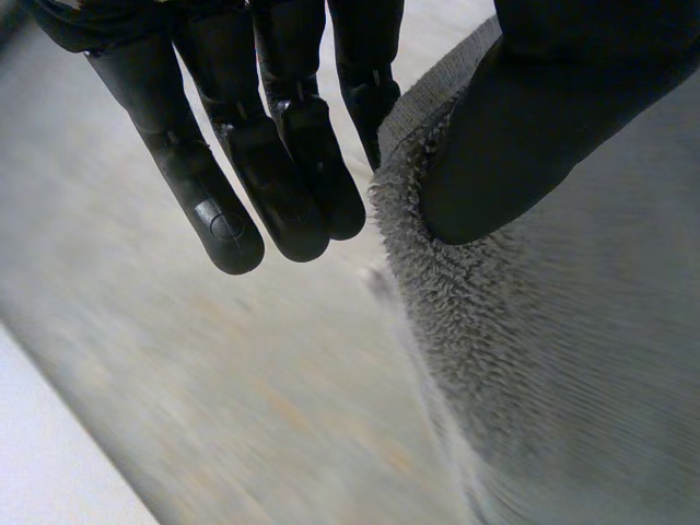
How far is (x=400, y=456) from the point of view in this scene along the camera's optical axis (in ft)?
1.683

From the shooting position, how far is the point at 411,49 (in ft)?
2.336

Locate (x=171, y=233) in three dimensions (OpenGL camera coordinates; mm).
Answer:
(-309, 56, -735)

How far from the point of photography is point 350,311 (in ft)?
1.941

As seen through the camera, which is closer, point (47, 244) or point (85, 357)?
point (85, 357)

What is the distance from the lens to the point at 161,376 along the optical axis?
0.648 metres

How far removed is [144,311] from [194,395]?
17.6 cm

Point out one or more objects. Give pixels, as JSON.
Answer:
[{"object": "towel", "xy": [547, 372]}]

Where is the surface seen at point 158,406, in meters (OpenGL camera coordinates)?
(-0.287, -0.208, -0.634)

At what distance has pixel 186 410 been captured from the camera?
61.7cm

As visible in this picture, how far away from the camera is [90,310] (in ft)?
2.412

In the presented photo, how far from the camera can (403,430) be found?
52.2 cm

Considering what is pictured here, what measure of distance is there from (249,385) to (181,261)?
24.8cm

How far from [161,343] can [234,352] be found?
134 millimetres

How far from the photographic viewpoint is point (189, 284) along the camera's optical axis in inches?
27.10

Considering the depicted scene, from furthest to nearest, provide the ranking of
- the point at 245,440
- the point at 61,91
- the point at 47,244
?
1. the point at 61,91
2. the point at 47,244
3. the point at 245,440

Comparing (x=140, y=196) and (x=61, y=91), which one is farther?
(x=61, y=91)

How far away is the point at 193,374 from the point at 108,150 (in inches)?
20.49
